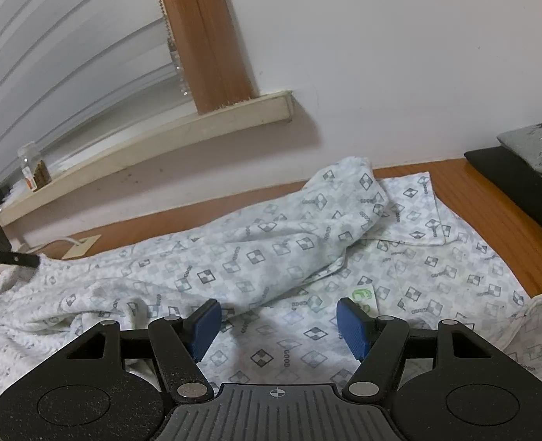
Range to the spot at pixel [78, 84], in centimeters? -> The depth is 39.5 cm.
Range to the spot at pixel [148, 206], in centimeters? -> The depth is 41.3 cm.
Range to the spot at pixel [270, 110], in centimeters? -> The depth is 29.2 cm.
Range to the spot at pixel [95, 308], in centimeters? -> The depth is 15.0 cm.
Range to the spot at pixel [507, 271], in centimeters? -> The depth is 14.0 cm.
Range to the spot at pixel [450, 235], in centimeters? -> The depth is 18.8 cm.
